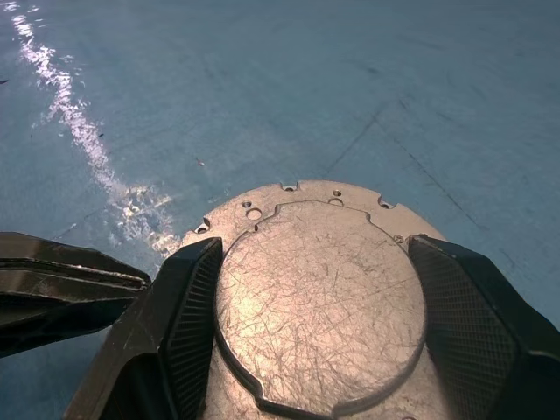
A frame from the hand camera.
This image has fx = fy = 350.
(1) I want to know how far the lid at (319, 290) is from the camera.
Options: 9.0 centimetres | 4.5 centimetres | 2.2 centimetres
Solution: 9.0 centimetres
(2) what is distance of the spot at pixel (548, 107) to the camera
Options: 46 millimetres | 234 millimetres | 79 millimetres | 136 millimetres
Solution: 234 millimetres
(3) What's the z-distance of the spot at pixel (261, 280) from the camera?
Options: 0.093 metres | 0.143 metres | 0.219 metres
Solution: 0.093 metres
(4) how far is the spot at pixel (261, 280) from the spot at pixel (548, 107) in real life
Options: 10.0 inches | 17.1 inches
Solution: 10.0 inches
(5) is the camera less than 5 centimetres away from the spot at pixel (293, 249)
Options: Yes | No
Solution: No
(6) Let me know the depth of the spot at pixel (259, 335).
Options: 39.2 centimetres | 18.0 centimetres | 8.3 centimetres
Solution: 8.3 centimetres
